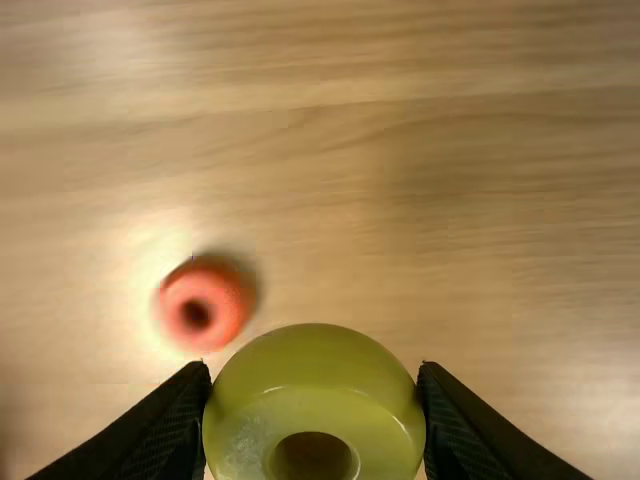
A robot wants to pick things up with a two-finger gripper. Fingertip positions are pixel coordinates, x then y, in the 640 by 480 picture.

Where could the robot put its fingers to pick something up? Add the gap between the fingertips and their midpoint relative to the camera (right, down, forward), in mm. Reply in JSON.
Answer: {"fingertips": [[154, 262], [260, 340]], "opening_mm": 64, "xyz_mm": [-52, 29, 190]}

